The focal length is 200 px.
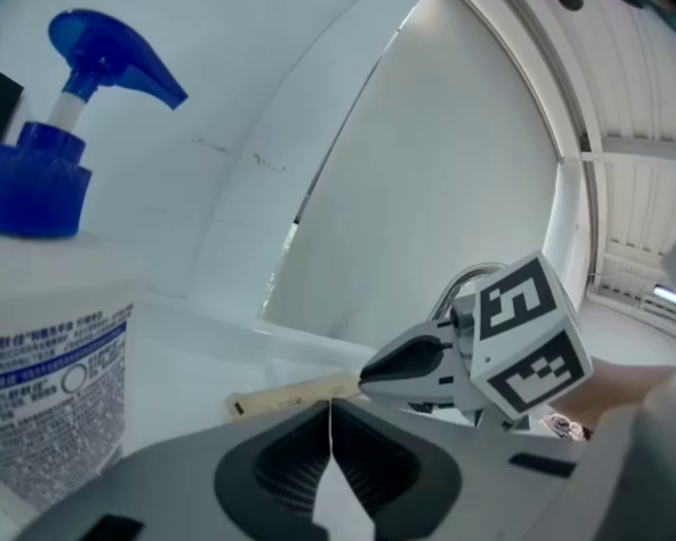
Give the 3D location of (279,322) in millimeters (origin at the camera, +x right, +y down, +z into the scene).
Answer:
(-129, 114, 425)

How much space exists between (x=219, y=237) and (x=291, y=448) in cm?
23.1

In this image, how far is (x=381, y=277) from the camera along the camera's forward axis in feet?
1.696

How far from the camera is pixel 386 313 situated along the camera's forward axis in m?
0.545

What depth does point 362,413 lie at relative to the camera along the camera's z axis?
3.03 inches

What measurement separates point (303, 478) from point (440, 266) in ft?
2.122

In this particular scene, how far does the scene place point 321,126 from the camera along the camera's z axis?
0.244 m

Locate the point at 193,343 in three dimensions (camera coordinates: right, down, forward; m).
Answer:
(-0.168, 0.081, 0.191)

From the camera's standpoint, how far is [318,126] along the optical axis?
243 mm

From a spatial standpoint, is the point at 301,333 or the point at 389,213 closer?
the point at 301,333

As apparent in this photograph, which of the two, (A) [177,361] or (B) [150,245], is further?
(B) [150,245]

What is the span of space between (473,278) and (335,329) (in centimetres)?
32.6

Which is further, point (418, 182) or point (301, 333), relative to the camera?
point (418, 182)

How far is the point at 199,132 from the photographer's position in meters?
0.188

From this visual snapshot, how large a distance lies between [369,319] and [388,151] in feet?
1.422

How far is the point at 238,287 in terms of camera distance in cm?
23.9

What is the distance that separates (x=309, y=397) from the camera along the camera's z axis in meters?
0.188

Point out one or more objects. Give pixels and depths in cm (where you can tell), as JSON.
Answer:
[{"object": "bottle", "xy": [16, 357]}, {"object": "tap", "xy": [470, 277], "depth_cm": 28.6}]
